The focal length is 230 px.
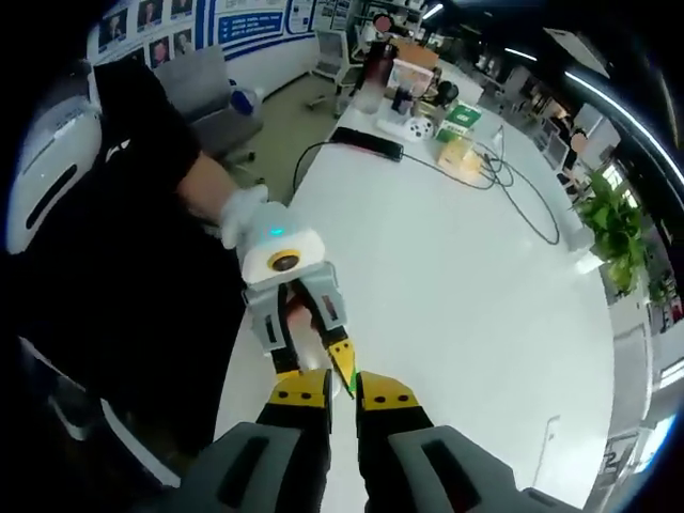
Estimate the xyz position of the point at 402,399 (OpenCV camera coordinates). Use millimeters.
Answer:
(20, 53, 76)

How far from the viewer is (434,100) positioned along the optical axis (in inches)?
27.33

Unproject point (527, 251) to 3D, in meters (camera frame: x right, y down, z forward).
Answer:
(0.425, -0.030, 0.432)

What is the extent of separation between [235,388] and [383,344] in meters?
0.187

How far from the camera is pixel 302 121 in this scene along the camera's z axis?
1.857 metres

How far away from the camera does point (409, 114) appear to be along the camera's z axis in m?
0.587

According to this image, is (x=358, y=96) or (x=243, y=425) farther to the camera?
(x=358, y=96)

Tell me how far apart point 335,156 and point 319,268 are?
0.295m

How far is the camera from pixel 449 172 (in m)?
0.475

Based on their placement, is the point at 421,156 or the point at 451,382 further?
the point at 421,156

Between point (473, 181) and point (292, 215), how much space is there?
516 millimetres

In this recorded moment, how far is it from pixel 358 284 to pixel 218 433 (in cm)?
26.6

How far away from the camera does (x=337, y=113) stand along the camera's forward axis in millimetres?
2040

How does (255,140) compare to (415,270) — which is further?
(255,140)

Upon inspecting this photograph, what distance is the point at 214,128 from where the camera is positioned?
1.093 metres

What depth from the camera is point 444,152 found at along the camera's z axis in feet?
1.544

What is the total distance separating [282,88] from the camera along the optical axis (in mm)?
2247

